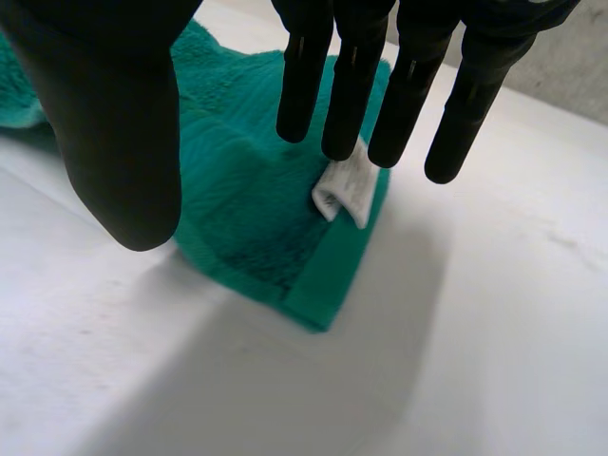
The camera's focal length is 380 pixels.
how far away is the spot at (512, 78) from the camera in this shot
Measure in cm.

The camera is 52.0 cm from the spot at (512, 78).

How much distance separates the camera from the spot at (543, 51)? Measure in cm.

48.8 cm.

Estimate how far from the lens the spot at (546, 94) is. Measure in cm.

Its depth is about 51.1 cm.

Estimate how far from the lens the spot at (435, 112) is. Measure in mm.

It's 409 mm away.

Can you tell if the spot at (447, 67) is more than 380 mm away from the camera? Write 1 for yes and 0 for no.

1

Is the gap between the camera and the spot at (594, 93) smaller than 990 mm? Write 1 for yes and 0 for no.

1

